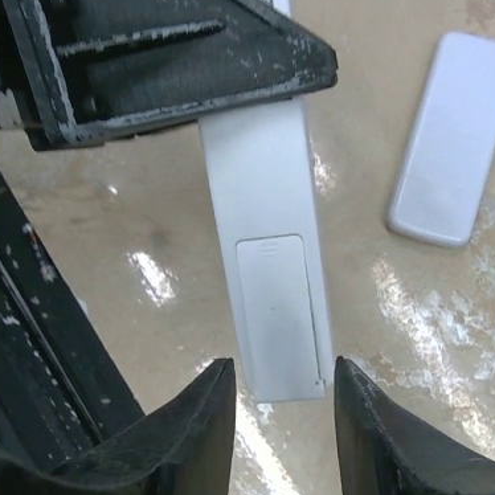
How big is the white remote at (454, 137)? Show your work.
Physical size: about 13.4 cm
Opposite edges: (425, 240), (483, 38)
Size in the image = sqrt((483 - 425)^2 + (240 - 38)^2) = 210 px
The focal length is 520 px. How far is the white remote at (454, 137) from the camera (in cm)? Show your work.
Distance = focal length * physical size / size in the image = 520 * 13.4 / 210 = 33.2 cm
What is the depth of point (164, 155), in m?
0.35
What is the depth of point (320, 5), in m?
0.35
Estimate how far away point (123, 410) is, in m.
0.36
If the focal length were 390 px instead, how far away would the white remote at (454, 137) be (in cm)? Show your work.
Distance = focal length * physical size / size in the image = 390 * 13.4 / 210 = 24.9 cm
